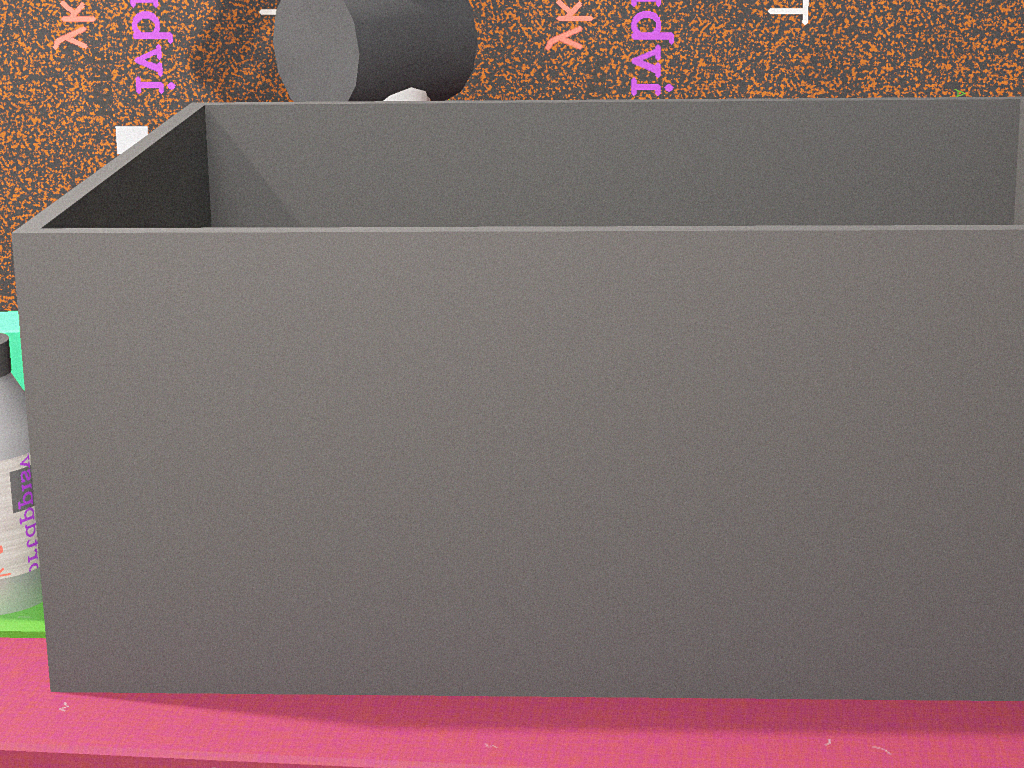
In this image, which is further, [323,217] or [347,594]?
[323,217]

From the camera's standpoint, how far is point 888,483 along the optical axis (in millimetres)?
702

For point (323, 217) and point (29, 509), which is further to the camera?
point (323, 217)

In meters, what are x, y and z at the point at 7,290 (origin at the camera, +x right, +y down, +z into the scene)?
(-0.369, -0.068, 1.492)

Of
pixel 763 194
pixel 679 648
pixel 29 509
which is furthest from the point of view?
pixel 763 194

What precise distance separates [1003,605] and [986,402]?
7.5 cm

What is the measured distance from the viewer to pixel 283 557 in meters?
0.722

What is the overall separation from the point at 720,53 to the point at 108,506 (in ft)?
2.503

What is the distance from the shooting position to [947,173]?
0.964 meters

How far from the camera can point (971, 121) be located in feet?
3.138

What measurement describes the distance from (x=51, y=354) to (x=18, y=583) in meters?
0.139

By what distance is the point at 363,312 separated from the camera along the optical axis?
0.695 metres

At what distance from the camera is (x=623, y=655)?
726 mm

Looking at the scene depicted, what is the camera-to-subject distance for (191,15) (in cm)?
141.7

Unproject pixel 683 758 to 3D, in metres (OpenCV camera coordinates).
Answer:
(0.057, 0.125, 0.684)

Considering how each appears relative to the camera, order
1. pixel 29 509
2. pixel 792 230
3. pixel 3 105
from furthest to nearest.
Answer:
pixel 3 105
pixel 29 509
pixel 792 230

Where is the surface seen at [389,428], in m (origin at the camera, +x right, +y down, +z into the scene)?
(-0.042, 0.015, 0.707)

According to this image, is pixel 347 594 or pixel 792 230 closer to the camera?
pixel 792 230

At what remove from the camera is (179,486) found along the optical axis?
2.352 feet

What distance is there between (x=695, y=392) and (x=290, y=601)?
16.3 centimetres

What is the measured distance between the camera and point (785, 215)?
3.194ft

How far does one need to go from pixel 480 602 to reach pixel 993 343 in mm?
199

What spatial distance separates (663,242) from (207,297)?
156mm
